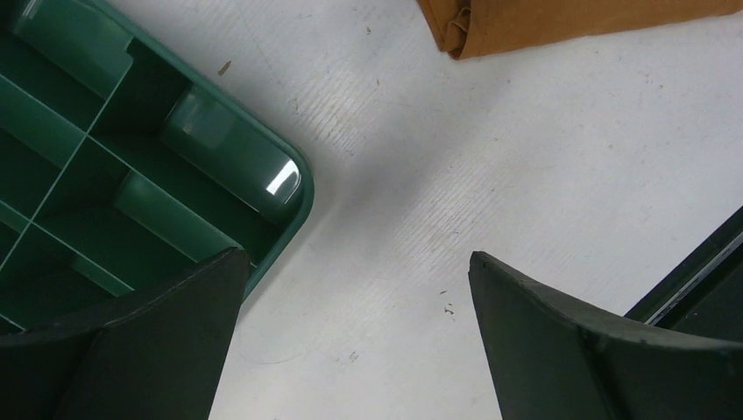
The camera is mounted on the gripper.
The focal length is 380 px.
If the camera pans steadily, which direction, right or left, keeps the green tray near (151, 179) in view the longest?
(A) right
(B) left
(B)
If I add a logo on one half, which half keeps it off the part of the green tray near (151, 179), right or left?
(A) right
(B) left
(A)
